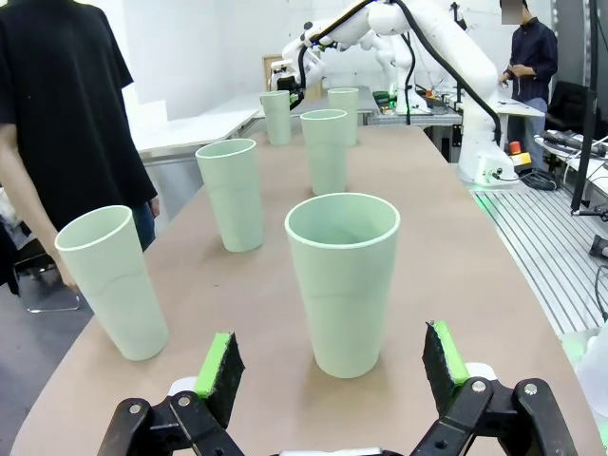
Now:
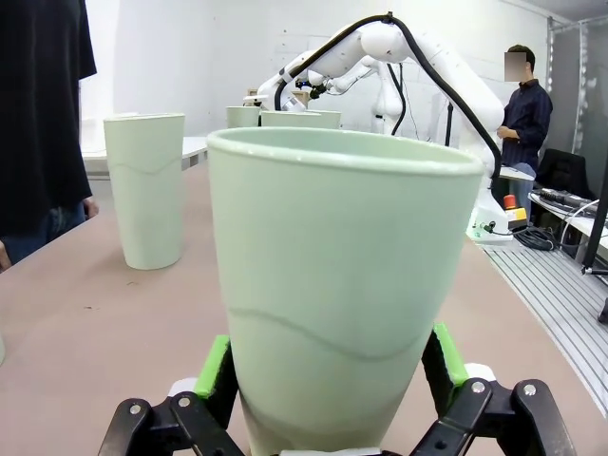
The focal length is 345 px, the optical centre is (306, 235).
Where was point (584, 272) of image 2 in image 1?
[572, 214]
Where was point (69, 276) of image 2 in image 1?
[187, 267]
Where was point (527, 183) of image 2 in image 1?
[538, 120]
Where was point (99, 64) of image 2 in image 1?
hidden
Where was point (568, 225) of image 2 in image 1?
[569, 167]
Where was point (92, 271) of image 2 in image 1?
[202, 260]
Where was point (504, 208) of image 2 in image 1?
[511, 154]
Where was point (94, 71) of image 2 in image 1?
[131, 80]
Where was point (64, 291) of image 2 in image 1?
[188, 278]
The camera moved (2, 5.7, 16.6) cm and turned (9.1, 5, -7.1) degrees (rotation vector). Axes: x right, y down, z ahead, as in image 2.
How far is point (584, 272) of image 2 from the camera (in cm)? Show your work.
Same point in image 1: (572, 214)
Lens distortion: too large to triangulate
Estimated depth ≈ 49.9 cm
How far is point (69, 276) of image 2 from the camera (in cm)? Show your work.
Same point in image 1: (187, 267)
Lens distortion: too large to triangulate
Estimated depth ≈ 31.1 cm
